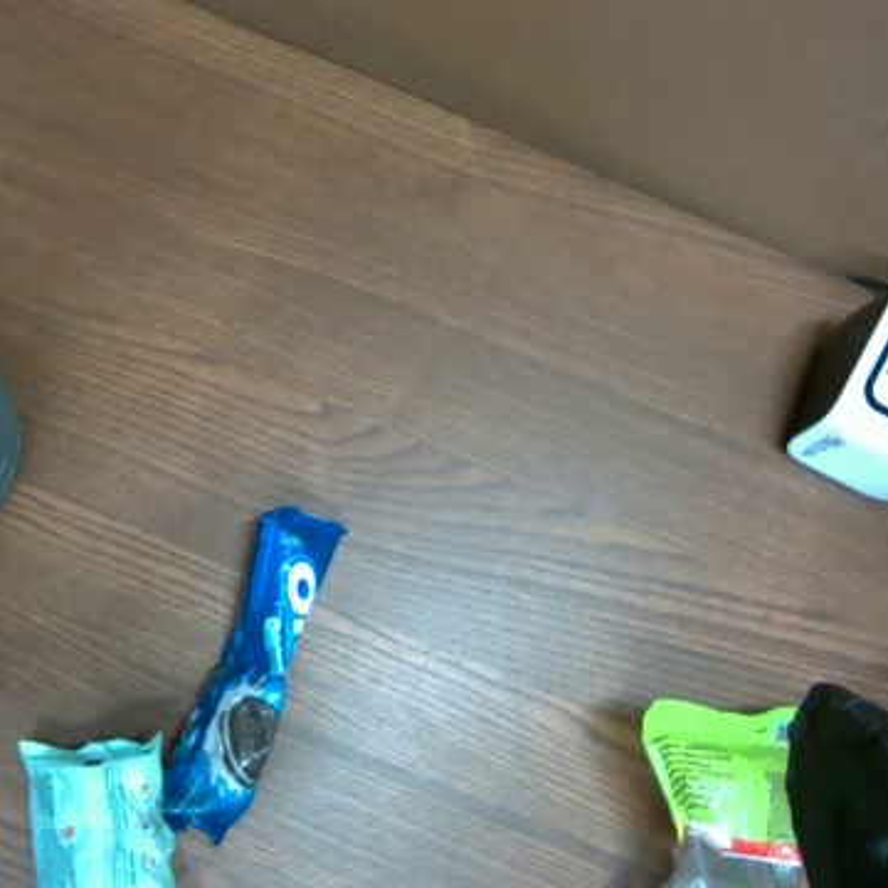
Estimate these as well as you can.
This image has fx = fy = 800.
Which direction in the camera image, left or right, would you advise sending the gripper so it ends up nearer the blue packet at (223, 743)?
1) left
2) right
Answer: 1) left
If someone blew on the blue packet at (223, 743) from the side facing the middle of the photo, which way would it drift in the image, left or right?
1) right
2) left
Answer: 2) left
